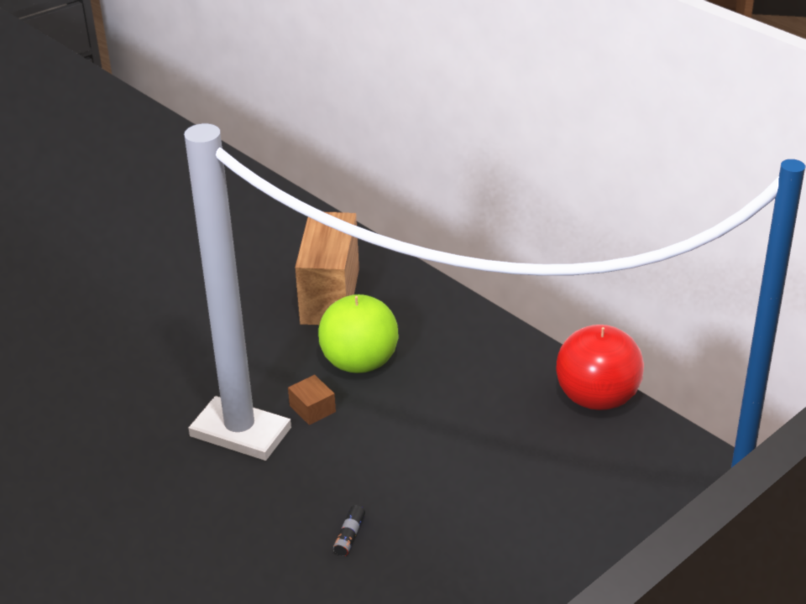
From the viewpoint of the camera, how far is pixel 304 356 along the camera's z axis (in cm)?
148.1

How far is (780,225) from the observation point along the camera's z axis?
0.987 meters

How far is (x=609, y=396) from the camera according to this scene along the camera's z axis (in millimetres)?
1364

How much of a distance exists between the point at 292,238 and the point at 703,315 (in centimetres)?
55.3

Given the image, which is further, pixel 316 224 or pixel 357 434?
pixel 316 224

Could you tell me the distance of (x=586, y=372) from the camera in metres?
1.359

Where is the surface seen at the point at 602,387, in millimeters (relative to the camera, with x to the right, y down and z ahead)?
(189, 81, 1358)

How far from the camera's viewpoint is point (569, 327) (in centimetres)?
205.3

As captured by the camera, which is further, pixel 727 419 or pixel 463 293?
pixel 727 419

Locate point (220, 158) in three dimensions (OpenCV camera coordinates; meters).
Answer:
(-0.151, -0.119, 1.184)

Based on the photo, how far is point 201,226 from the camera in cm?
122.6

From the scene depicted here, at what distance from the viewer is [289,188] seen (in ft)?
5.672

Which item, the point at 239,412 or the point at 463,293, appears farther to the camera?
the point at 463,293

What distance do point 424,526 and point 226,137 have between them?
1.381m

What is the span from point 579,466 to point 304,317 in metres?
0.349

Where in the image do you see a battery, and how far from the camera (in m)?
[348, 530], 1.269 m

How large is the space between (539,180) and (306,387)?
26.28 inches

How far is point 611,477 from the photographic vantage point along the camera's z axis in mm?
1332
